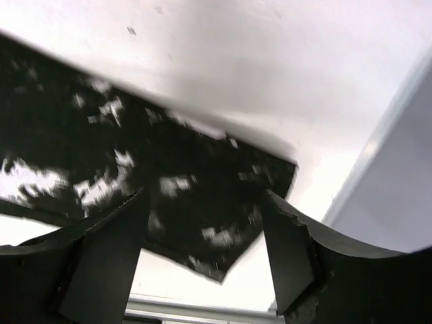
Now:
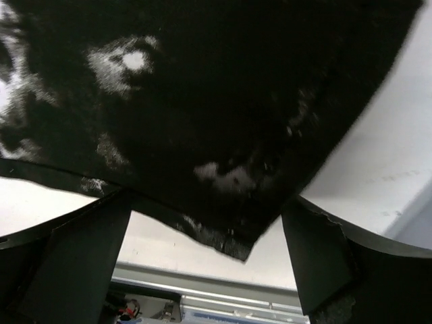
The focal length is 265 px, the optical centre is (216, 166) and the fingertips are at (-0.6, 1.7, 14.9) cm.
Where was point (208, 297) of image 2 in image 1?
[181, 320]
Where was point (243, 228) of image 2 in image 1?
[223, 263]
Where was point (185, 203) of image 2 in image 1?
[191, 249]
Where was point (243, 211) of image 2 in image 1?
[224, 253]
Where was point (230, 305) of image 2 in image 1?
out of view
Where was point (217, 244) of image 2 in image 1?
[207, 272]
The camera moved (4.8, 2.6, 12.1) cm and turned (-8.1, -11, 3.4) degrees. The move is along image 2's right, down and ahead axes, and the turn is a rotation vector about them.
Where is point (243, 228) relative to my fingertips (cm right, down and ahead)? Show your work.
Same point in image 1: (223, 263)
Lens distortion: small
Without the rotation = (223, 263) rotated by (8.1, 11, -3.4) degrees = (278, 222)
Shift in x = 278 - 243 = 35 px
Pixels from centre = 278 - 216 = 62 px
Depth = (focal length * move right - pixels from centre * move ahead) / shift = (265 * 4.8 - 62 * 12.1) / 35 = (1272 - 750.2) / 35 = 521.8 / 35 = 14.9 cm
Right of the camera = (x - centre x) * depth / focal length = (243 - 216) * 14.9 / 265 = 1.5 cm
Down from the camera = (y - centre y) * depth / focal length = (228 - 166) * 14.9 / 265 = 3.5 cm
From the fingertips = (right, down, depth) - fingertips = (1.5, 3.5, 14.9) - (-0.6, 1.7, 14.9) = (2.1, 1.8, 0.0) cm
Is that point where the fingertips would close? maybe
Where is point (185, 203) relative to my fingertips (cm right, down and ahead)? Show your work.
Same point in image 1: (191, 249)
Lens distortion: small
Without the rotation = (191, 249) rotated by (8.1, 11, -3.4) degrees = (246, 209)
Shift in x = 246 - 185 = 61 px
Pixels from centre = 246 - 216 = 30 px
Depth = (focal length * move right - pixels from centre * move ahead) / shift = (265 * 4.8 - 30 * 12.1) / 61 = (1272 - 363) / 61 = 909 / 61 = 14.9 cm
Right of the camera = (x - centre x) * depth / focal length = (185 - 216) * 14.9 / 265 = -1.7 cm
Down from the camera = (y - centre y) * depth / focal length = (203 - 166) * 14.9 / 265 = 2.1 cm
From the fingertips = (right, down, depth) - fingertips = (-1.7, 2.1, 14.9) - (-0.6, 1.7, 14.9) = (-1.1, 0.4, 0.0) cm
Is that point where the fingertips would close? yes
